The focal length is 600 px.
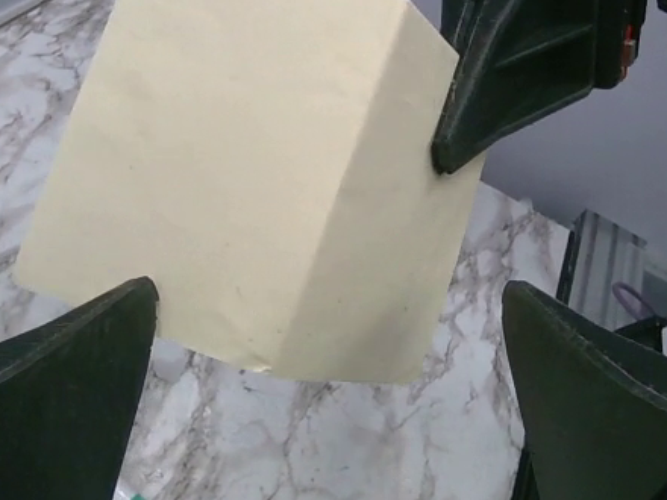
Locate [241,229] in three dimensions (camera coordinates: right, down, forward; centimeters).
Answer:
(-2.3, -0.5, 14.9)

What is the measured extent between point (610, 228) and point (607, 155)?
0.371 ft

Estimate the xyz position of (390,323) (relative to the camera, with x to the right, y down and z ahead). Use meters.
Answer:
(0.018, 0.022, 0.184)

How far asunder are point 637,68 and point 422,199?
569 mm

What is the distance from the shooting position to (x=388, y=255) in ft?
0.567

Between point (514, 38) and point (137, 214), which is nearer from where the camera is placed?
point (137, 214)

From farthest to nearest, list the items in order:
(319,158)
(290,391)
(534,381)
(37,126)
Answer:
(37,126) → (290,391) → (319,158) → (534,381)

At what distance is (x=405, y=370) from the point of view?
0.660 ft

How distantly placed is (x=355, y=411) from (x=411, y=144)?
1.335 ft

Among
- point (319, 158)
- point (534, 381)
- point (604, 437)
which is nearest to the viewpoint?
point (604, 437)

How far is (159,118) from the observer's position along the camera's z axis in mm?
150

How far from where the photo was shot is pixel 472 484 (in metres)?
0.527

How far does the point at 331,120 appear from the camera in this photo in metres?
0.148

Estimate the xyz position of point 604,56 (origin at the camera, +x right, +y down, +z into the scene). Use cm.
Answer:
(9.8, -7.0, 20.6)

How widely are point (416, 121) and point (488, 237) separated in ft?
1.861

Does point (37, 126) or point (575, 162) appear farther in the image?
point (575, 162)

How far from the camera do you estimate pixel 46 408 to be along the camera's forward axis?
99 mm

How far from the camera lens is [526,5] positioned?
18.7 cm

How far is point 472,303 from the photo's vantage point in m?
0.643

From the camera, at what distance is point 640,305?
707 millimetres

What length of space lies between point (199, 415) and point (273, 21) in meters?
0.407

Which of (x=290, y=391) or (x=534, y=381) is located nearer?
(x=534, y=381)

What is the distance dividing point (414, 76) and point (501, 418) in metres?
0.483
